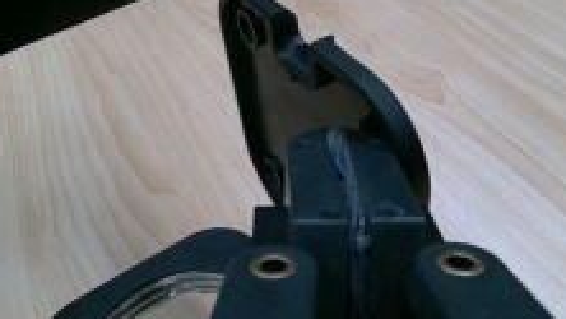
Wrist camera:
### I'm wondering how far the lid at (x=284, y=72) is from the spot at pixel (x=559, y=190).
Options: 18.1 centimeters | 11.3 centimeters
18.1 centimeters

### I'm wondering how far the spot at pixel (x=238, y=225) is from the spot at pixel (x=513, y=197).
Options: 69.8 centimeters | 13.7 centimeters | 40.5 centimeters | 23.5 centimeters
13.7 centimeters

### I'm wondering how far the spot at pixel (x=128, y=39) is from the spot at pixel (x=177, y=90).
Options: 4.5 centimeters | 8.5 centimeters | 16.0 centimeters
8.5 centimeters

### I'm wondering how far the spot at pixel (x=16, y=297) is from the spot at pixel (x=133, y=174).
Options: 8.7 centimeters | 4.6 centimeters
8.7 centimeters

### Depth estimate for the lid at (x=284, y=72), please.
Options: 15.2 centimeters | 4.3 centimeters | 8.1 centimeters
15.2 centimeters

